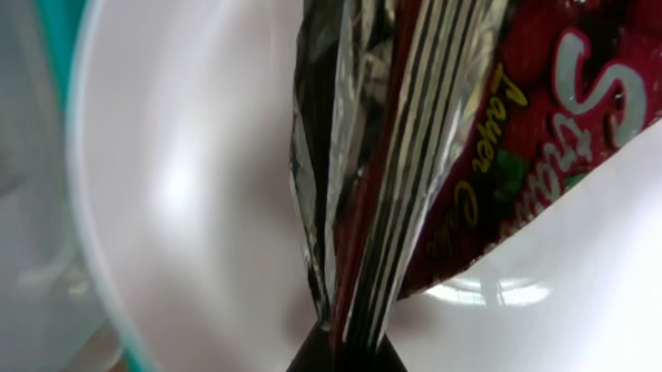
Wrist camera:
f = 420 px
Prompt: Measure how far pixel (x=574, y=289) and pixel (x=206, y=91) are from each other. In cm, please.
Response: roughly 10.1 centimetres

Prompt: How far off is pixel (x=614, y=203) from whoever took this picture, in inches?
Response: Looks like 3.6 inches.

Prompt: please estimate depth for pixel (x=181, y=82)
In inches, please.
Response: It's about 3.7 inches away.

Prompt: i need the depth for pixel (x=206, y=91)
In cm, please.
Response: It's 9.7 centimetres away.

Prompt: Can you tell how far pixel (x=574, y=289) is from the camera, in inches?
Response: 4.0 inches.

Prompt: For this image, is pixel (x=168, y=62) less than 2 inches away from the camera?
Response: No.

